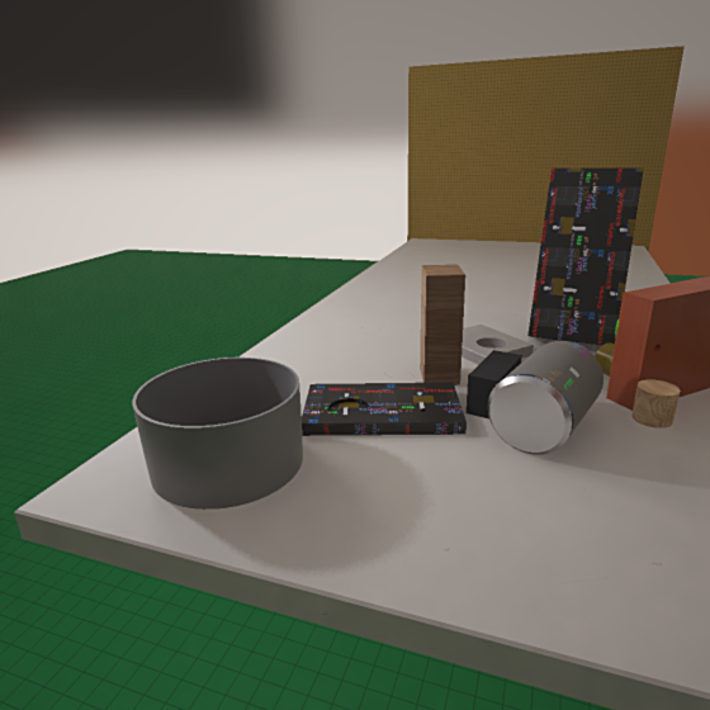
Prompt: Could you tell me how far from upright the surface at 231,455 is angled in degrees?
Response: 1°.

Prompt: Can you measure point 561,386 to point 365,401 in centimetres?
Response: 19.3 cm.

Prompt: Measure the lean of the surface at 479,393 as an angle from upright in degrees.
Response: 0°.

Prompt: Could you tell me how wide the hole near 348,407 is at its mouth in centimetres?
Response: 4.2 cm.

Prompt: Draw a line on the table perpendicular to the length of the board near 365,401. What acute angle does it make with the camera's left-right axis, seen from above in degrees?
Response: 88°.

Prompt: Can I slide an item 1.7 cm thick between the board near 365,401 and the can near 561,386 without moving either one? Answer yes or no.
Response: Yes.

